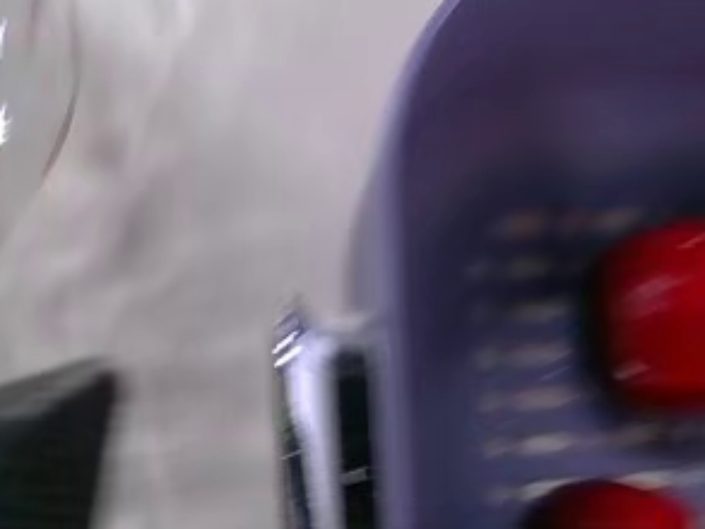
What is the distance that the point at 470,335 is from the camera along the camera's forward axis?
0.16 meters

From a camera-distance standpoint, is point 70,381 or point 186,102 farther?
point 186,102

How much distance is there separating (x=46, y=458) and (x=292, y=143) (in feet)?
0.31

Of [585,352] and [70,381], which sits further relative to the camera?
[585,352]

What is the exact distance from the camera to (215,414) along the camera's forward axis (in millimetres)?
155

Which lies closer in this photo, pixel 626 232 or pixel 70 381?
pixel 70 381

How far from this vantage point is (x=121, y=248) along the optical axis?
0.16 meters

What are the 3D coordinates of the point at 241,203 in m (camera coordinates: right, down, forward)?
(-0.019, -0.010, 0.162)

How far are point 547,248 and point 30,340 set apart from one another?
0.291ft

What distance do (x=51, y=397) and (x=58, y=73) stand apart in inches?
3.89

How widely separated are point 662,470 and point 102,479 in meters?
0.10

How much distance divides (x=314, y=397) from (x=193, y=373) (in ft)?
0.18

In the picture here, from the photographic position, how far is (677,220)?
0.16 metres

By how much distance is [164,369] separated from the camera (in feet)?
0.51

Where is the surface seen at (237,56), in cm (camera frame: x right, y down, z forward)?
(-2.1, -3.6, 16.7)

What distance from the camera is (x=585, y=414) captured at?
157 mm

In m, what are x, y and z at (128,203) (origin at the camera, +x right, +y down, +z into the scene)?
(-0.039, -0.010, 0.163)

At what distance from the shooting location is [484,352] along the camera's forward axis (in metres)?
0.16

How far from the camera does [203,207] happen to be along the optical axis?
0.16 metres

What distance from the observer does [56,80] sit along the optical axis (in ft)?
0.55
